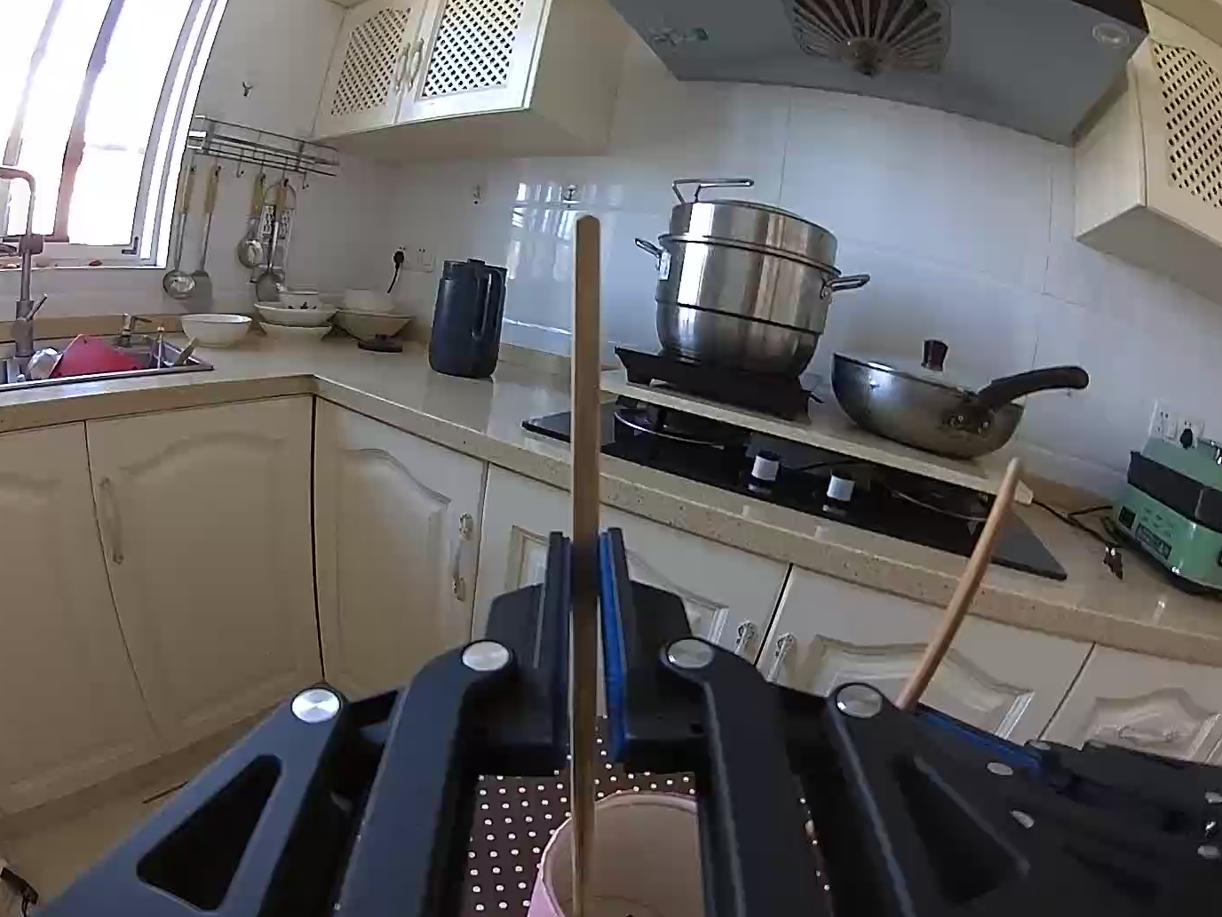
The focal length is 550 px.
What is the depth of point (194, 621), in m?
0.72
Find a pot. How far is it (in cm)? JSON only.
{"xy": [748, 278], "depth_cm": 71.2}
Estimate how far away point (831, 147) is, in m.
0.94
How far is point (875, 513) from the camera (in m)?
0.60
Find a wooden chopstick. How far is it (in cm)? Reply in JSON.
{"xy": [979, 559], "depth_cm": 12.8}
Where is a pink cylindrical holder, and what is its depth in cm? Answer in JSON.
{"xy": [639, 843], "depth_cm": 16.2}
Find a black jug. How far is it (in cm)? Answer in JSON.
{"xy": [466, 330], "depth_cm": 103.5}
